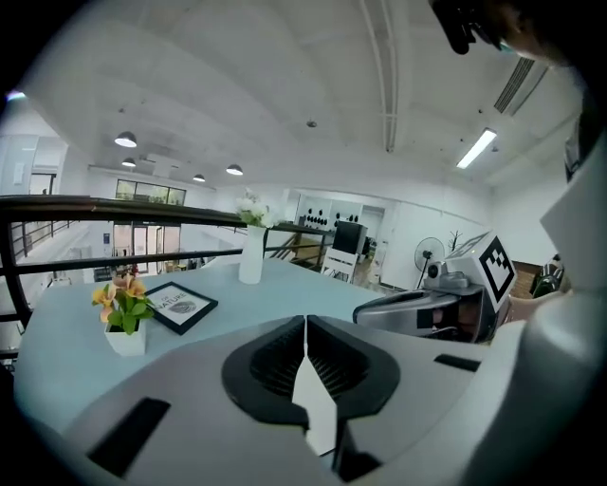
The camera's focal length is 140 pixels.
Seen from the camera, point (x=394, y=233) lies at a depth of 3.12 m.
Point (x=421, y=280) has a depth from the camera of 2.68 m.
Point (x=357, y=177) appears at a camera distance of 3.44 m.
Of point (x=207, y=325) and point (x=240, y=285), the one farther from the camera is point (x=240, y=285).
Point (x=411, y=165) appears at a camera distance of 2.79 m.
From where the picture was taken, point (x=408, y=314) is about 0.11 m away.
